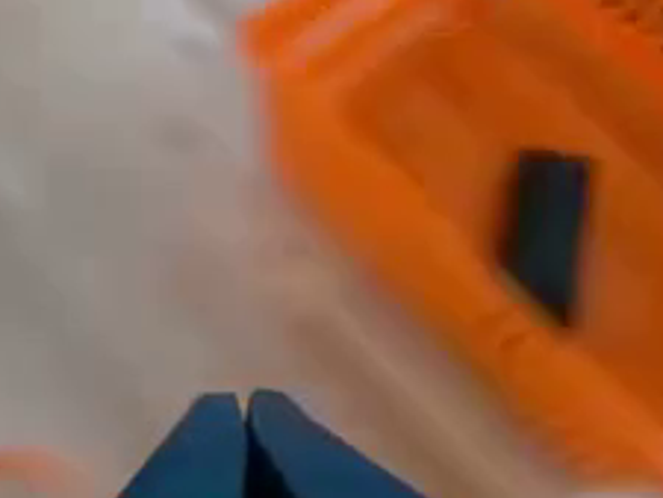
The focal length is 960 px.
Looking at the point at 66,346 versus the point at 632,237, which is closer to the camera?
the point at 66,346

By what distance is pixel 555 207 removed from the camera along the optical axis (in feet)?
0.887

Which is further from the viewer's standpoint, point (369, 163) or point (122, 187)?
point (122, 187)

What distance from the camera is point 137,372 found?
248 millimetres

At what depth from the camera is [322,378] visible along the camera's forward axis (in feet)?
0.848

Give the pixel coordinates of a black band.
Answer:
(540, 228)

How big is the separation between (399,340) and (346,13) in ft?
0.291

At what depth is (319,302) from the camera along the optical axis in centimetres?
26.7

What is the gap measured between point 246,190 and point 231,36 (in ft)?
0.177

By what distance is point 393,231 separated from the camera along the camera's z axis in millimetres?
240

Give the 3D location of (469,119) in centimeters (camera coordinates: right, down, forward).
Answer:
(4.0, -3.9, 30.0)

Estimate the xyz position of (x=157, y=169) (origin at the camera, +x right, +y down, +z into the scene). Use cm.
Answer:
(-5.1, -2.3, 27.5)

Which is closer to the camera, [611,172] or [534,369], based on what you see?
[534,369]

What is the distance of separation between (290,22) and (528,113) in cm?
9.5

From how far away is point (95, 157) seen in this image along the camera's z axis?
10.71 inches

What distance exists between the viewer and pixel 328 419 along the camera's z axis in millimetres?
254

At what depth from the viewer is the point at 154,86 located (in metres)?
0.286

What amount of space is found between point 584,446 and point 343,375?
2.41 inches
